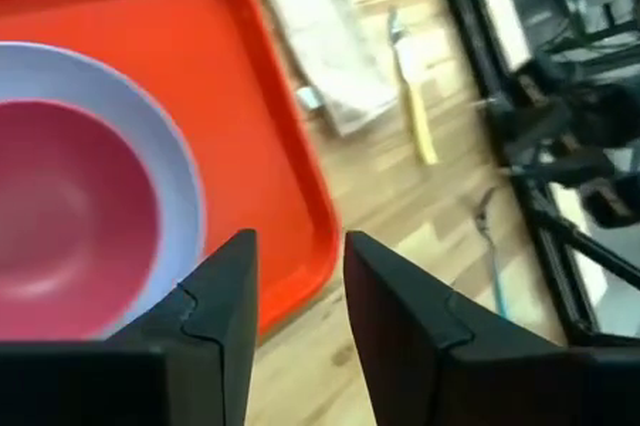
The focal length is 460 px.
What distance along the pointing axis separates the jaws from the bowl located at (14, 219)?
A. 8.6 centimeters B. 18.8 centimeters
B. 18.8 centimeters
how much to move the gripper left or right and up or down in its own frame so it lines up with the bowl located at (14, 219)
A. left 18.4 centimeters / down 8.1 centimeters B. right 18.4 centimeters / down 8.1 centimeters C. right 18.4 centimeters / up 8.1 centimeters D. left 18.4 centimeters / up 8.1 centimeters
A. left 18.4 centimeters / down 8.1 centimeters
